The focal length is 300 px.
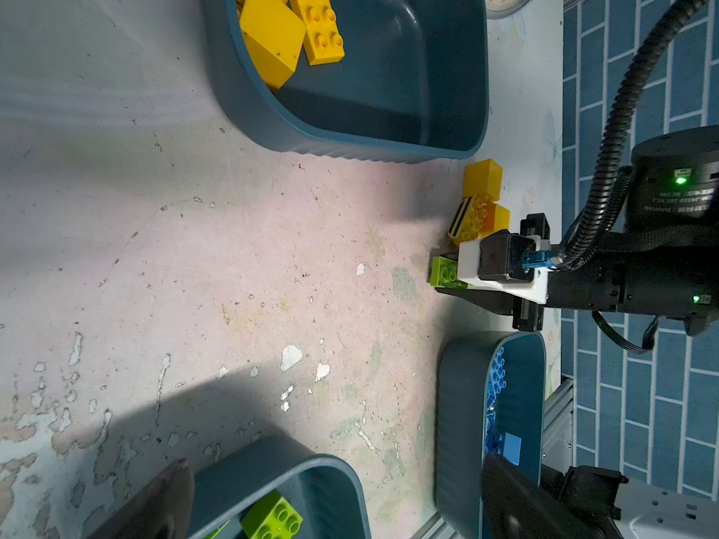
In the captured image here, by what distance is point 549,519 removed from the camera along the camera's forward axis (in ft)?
0.215

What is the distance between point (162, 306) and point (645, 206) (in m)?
0.314

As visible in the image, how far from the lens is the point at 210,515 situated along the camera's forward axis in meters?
0.145

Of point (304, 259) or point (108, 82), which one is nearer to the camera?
point (108, 82)

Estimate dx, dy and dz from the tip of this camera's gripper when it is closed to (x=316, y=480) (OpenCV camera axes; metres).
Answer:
(-0.028, 0.103, 0.143)

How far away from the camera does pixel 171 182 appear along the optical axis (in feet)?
0.606

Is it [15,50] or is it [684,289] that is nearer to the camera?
[15,50]

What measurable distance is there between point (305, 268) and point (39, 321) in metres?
0.163

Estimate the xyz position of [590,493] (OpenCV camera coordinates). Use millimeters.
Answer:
(307, 279, 409)

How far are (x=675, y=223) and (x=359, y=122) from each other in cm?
23.4

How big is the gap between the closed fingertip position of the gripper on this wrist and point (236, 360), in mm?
146

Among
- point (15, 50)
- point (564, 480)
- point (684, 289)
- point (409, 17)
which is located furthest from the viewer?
point (564, 480)

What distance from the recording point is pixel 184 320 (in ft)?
0.617

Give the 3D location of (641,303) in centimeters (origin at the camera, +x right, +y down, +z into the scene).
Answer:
(20.6, 2.4, 23.9)

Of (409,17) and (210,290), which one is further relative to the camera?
(409,17)

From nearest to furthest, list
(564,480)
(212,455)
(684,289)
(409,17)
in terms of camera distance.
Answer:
(212,455), (684,289), (409,17), (564,480)

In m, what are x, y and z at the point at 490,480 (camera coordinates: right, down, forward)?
(0.037, 0.056, 0.085)

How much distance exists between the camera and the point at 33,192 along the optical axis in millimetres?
143

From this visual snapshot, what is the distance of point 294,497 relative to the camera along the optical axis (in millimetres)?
239

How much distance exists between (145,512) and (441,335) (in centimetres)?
35.2

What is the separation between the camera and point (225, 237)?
8.13 inches

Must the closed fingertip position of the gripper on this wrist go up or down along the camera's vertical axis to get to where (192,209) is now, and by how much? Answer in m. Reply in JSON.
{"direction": "up", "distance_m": 0.093}

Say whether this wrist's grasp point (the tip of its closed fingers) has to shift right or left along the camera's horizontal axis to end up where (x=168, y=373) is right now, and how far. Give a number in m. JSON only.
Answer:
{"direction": "left", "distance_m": 0.115}

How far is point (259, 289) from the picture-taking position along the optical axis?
0.223 m

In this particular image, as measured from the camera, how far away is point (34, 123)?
14.5cm

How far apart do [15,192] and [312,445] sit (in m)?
0.250

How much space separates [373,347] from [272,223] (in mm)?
152
